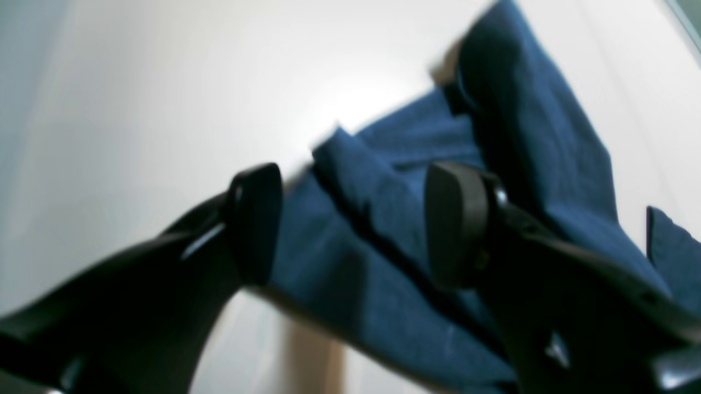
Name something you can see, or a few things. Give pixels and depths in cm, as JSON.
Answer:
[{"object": "t-shirt", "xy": [519, 137], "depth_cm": 19.3}]

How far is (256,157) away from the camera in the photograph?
0.16 m

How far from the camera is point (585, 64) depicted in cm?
28.3

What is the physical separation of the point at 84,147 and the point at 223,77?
7.5 cm

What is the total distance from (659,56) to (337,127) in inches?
16.36

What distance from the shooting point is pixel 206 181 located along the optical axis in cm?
15.1

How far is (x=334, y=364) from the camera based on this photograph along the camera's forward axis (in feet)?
0.48

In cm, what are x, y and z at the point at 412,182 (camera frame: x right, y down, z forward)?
(3.4, -1.1, 18.4)

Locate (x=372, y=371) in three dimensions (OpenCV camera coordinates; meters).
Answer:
(0.008, 0.088, 0.152)

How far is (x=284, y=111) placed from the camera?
6.87 inches

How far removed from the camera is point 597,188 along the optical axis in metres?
0.21

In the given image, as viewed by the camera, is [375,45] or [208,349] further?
[375,45]

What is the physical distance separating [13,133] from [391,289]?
19.5cm

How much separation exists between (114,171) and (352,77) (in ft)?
0.47

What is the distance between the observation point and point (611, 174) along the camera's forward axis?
0.693ft

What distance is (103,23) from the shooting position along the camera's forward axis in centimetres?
15.6

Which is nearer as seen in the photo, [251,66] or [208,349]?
[208,349]

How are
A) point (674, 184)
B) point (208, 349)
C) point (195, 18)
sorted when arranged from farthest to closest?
point (674, 184), point (195, 18), point (208, 349)
